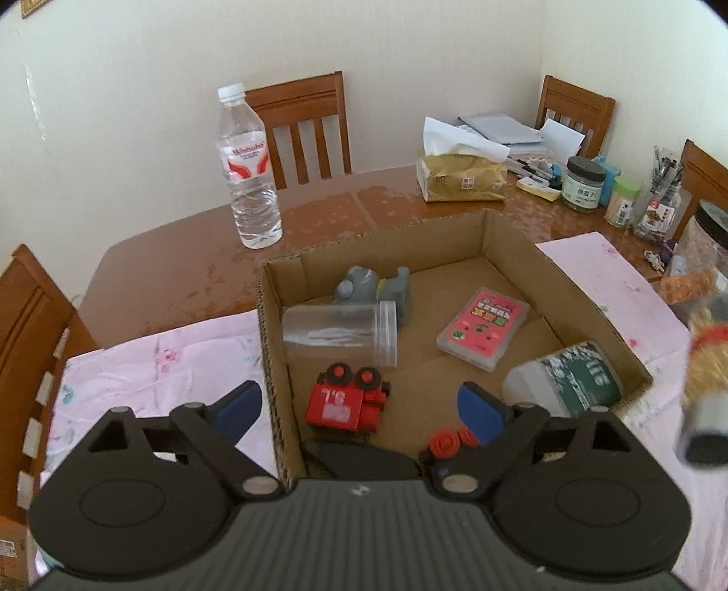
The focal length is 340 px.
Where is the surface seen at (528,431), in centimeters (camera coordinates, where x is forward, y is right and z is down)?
(7.7, 4.5, 3.3)

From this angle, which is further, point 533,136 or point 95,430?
point 533,136

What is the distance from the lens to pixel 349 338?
10.04 inches

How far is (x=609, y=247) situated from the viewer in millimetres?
390

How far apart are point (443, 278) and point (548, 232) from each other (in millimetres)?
210

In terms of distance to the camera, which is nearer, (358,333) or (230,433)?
(230,433)

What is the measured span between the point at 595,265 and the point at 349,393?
0.365 m

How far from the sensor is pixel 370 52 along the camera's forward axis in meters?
0.935

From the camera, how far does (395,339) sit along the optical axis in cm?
24.7

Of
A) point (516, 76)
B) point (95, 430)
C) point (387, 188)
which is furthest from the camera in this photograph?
point (516, 76)

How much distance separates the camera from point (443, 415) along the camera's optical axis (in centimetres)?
24.1

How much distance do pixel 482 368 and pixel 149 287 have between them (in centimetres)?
42.8

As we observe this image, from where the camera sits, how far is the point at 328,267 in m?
0.328

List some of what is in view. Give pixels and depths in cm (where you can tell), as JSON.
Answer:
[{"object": "clear jar", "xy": [341, 331]}, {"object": "cardboard box", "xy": [564, 277], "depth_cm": 25.0}, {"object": "water bottle", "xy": [248, 167]}, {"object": "green-labelled bottle", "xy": [568, 382], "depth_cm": 20.1}, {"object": "pink card case", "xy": [482, 328], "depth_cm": 27.8}, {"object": "small red-wheeled toy", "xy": [446, 443], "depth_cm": 19.8}]

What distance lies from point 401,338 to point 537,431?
22.5 centimetres

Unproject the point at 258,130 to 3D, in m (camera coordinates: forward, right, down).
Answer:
(0.351, -0.120, -0.207)

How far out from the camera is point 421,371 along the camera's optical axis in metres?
0.271

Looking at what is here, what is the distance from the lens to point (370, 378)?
23.1 centimetres
